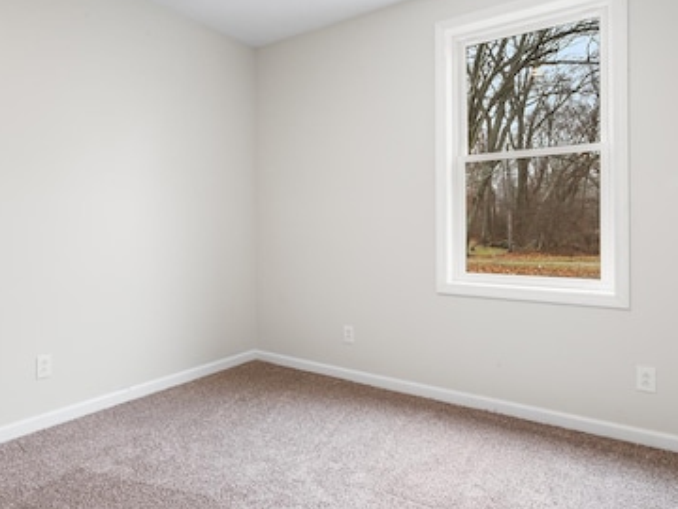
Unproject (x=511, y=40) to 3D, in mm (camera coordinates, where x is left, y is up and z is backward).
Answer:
(-1029, 1323, -3329)

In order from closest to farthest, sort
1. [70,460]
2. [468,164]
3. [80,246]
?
[70,460] < [80,246] < [468,164]

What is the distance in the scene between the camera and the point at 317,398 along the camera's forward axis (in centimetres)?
339

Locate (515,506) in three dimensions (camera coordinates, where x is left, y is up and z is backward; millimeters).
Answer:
(-666, -979, -2230)

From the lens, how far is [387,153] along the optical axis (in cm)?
354

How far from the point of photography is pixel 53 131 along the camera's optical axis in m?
2.67

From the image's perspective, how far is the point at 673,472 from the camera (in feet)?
8.49

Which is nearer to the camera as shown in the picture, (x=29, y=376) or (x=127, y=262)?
(x=29, y=376)

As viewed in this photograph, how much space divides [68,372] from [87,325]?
0.91ft

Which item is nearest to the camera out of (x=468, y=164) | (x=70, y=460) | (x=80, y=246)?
(x=70, y=460)

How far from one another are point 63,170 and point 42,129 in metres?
0.25

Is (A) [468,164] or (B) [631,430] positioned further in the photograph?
(A) [468,164]

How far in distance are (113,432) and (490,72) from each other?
121 inches

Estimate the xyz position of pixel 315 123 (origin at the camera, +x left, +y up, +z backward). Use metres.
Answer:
(0.20, 0.98, -3.83)

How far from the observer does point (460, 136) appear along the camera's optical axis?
11.2ft

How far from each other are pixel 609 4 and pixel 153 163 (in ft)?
9.05

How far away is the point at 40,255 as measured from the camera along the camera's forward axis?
8.68 ft

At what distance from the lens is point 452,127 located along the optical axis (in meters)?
3.39

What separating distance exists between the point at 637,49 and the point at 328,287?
2.27 meters

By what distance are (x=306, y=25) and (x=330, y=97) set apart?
0.55 meters

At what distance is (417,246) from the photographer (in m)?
3.47

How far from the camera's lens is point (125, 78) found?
307cm
